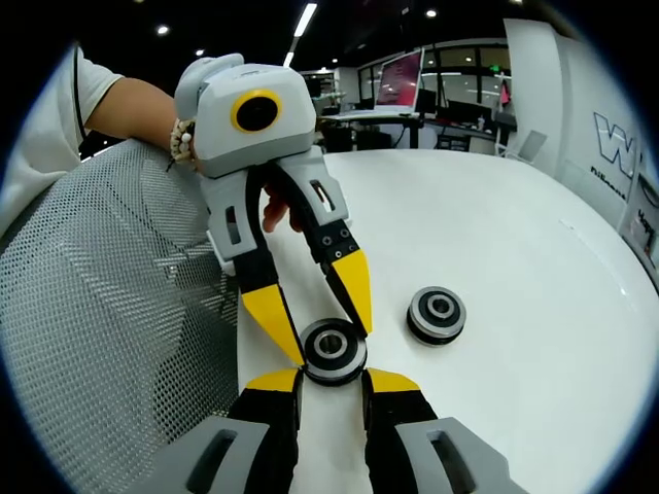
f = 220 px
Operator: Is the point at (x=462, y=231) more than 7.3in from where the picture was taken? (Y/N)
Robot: Y.
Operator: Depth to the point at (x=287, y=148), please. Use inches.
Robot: Maybe 4.8in.
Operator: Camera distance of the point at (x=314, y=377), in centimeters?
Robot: The camera is 11.2cm from the point at (x=314, y=377).
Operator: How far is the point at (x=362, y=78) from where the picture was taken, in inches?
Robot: About 150.0in.
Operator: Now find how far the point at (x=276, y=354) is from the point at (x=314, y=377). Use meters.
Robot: Straight line: 0.038m.
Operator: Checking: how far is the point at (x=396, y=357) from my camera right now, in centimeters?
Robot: Somewhere near 12.9cm.
